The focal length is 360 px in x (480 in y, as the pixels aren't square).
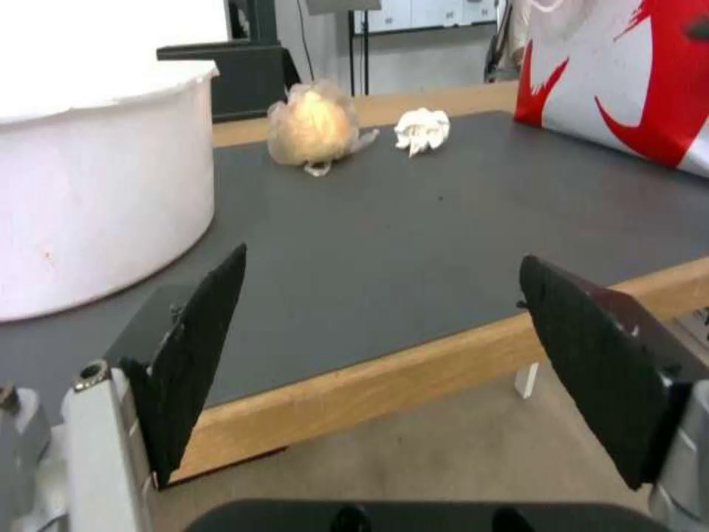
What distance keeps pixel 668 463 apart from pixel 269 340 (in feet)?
0.507

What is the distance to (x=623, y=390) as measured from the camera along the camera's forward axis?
78 mm

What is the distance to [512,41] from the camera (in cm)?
205.1

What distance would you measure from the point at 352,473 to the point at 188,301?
3.167 feet

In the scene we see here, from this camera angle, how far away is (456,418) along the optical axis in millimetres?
1081

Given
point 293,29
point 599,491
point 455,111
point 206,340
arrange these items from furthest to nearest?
1. point 293,29
2. point 599,491
3. point 455,111
4. point 206,340

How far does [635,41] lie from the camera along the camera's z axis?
1.090 feet

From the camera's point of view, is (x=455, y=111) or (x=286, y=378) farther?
(x=455, y=111)

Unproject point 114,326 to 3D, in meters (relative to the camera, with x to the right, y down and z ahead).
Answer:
(-0.132, 0.024, 0.196)

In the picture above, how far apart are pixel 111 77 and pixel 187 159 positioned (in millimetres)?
175

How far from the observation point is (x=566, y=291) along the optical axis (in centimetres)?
9.7

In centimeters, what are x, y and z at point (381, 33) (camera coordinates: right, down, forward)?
(21.8, -137.9, 280.0)

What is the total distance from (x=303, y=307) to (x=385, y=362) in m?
0.057

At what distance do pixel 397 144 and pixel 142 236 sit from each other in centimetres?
30.0

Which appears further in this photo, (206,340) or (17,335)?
(17,335)

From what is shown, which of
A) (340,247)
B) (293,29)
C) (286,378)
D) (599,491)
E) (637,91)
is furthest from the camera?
(293,29)

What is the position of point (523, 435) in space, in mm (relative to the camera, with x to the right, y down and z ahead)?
(485, 359, 1019)

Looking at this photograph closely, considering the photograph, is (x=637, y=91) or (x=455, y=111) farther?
(x=455, y=111)

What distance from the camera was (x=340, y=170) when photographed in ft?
1.237

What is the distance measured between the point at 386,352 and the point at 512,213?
0.545 feet

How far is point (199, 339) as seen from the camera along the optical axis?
0.305 ft

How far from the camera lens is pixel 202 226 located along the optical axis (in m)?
0.266

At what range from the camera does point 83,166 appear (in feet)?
0.575
